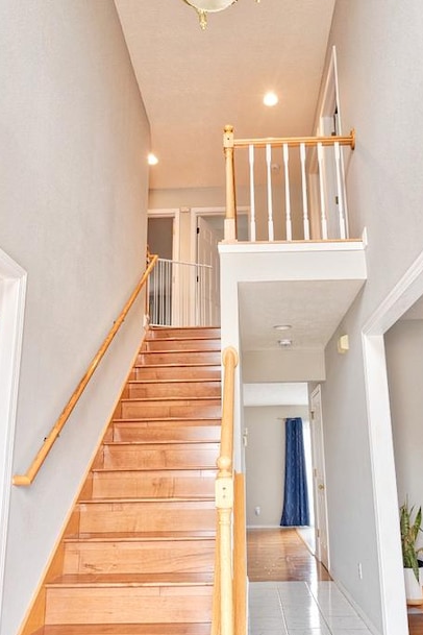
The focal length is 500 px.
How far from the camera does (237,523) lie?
256cm

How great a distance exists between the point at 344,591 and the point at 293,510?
17.5 ft

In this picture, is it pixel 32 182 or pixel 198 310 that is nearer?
pixel 32 182

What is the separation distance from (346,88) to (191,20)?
5.38 feet

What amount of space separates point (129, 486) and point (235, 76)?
4329 mm

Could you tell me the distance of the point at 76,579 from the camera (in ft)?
8.45

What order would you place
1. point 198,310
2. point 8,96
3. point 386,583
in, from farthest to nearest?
point 198,310 > point 386,583 > point 8,96

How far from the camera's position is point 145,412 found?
4206 millimetres

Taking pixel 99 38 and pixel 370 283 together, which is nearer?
pixel 370 283

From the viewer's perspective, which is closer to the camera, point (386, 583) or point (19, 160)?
point (19, 160)

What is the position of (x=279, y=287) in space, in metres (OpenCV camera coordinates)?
(0.50, -0.21, 3.68)

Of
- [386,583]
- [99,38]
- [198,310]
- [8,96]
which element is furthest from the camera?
[198,310]

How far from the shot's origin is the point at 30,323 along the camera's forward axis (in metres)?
2.58

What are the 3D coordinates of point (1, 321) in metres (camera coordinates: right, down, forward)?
(-0.95, 0.03, 2.37)

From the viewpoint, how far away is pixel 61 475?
2.84 meters

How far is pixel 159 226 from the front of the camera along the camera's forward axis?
8959 millimetres

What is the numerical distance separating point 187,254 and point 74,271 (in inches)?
161

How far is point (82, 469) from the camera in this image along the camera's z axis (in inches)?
126

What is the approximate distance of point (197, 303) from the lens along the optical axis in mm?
7072

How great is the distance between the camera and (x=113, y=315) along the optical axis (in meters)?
4.17

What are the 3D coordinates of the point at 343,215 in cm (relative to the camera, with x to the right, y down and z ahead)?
(105, -80, 404)

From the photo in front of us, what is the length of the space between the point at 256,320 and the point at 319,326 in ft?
2.09

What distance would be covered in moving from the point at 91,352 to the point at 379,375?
79.6 inches
